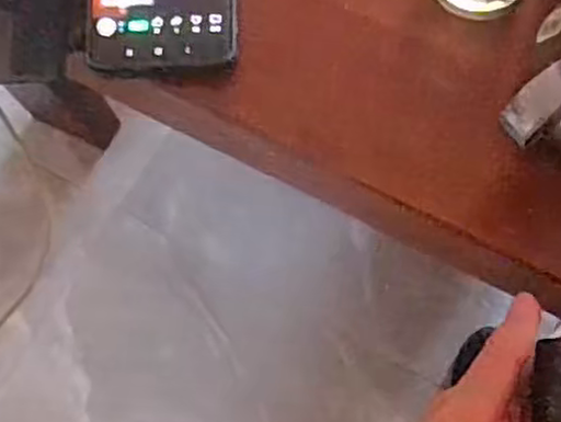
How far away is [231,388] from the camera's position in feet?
3.402

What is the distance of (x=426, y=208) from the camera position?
1.281ft

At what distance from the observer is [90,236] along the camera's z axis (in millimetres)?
1096

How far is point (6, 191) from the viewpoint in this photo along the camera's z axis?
1126 mm

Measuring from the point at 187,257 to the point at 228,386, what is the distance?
193 millimetres

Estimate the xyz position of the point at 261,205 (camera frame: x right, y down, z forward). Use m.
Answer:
(-0.025, -0.006, 1.087)

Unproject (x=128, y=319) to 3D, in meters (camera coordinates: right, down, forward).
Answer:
(-0.208, 0.154, 1.056)

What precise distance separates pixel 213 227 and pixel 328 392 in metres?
0.290

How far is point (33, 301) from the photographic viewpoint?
42.18 inches

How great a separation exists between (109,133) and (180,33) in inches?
30.26

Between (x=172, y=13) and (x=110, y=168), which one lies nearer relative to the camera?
(x=172, y=13)

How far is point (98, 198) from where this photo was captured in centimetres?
111.2

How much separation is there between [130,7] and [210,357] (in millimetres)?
722

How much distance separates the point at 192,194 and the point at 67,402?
33.4 centimetres

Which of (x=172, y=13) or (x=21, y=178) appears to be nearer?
(x=172, y=13)

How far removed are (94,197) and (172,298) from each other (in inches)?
7.45

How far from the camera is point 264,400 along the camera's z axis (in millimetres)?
1031

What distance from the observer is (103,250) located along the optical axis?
1090mm

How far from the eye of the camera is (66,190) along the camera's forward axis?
1.116m

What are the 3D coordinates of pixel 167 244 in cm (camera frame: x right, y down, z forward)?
(-15.9, 5.1, 108.6)
